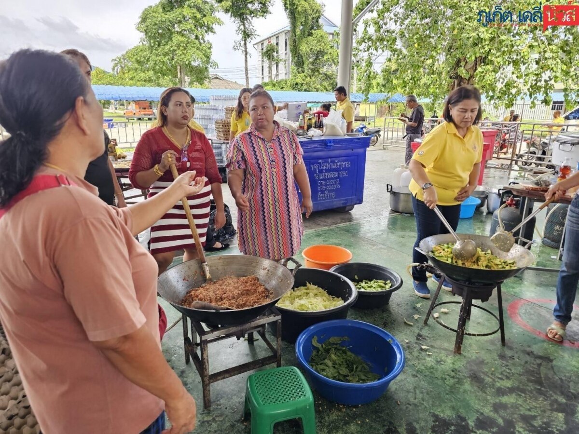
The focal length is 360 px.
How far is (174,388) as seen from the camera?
958 mm

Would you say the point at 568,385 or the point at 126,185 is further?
the point at 126,185

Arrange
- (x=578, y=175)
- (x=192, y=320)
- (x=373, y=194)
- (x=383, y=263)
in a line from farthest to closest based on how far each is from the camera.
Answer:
(x=373, y=194)
(x=383, y=263)
(x=578, y=175)
(x=192, y=320)

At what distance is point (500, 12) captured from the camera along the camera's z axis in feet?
19.8

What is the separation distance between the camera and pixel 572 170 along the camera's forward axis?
13.6 ft

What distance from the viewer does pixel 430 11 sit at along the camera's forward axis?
658 cm

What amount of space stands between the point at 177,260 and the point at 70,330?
345 centimetres

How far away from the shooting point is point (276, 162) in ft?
8.71

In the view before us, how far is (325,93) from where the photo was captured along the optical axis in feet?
69.7

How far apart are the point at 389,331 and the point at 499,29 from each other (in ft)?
18.8

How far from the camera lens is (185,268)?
2117mm

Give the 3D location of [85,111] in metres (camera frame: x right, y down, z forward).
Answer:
(-0.49, -0.25, 0.86)

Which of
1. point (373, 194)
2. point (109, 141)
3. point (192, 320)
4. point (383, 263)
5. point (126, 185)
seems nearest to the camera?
point (192, 320)

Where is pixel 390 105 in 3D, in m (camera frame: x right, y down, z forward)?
(7.68, -8.49, 27.39)

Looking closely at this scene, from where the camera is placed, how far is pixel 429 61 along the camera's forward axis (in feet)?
21.8

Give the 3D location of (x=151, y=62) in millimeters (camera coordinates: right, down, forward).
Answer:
(-7632, -8541, 19875)

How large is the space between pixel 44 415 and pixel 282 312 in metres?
1.78

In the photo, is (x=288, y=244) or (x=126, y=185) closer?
(x=288, y=244)

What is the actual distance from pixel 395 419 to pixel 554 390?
3.62 ft

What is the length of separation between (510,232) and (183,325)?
8.19 feet

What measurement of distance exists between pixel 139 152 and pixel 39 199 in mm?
1937

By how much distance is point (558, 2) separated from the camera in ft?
18.6

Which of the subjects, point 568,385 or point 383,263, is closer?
point 568,385
